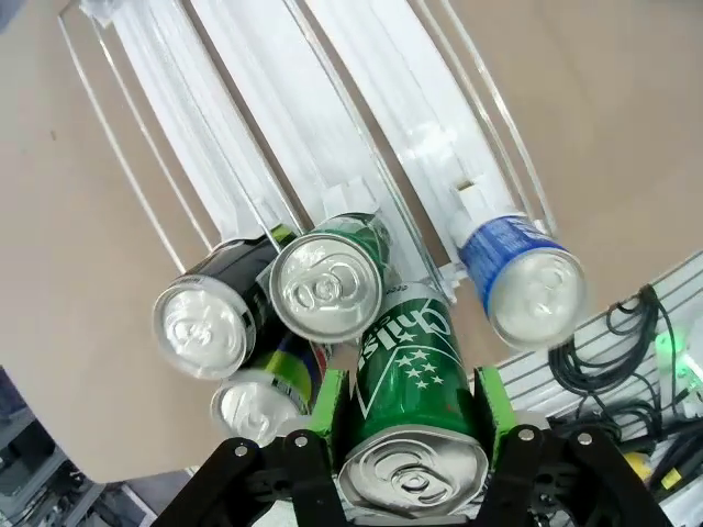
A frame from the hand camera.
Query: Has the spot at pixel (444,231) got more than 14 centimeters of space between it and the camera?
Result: Yes
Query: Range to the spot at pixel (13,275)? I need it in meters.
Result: From the lens, the spot at pixel (13,275) is about 0.368 meters away.
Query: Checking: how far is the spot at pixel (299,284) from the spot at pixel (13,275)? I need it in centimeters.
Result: The distance separating the spot at pixel (299,284) and the spot at pixel (13,275) is roughly 44.1 centimeters.
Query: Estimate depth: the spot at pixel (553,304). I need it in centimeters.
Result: The spot at pixel (553,304) is at a depth of 16.7 centimeters.
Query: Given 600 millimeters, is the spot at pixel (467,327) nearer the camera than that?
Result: Yes
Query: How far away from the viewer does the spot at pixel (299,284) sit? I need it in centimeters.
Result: Relative to the camera, the spot at pixel (299,284) sits at a depth of 17.5 centimeters.
